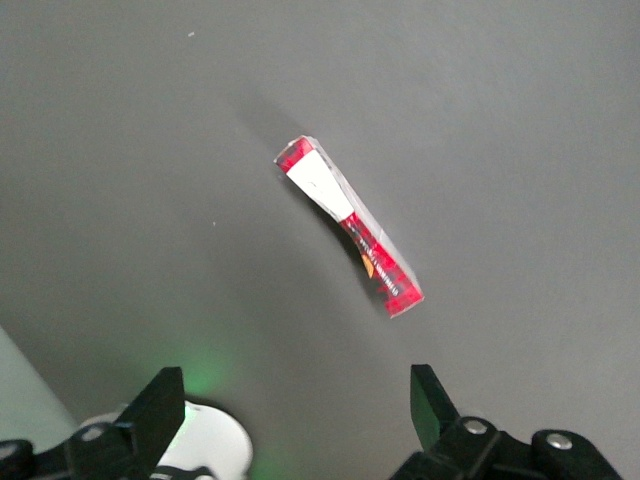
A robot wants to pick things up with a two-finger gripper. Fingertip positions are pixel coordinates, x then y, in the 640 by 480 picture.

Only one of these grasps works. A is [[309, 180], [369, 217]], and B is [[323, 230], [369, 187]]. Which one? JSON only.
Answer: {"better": "B", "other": "too_narrow"}

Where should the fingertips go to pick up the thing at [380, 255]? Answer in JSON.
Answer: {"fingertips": [[339, 233], [372, 209]]}

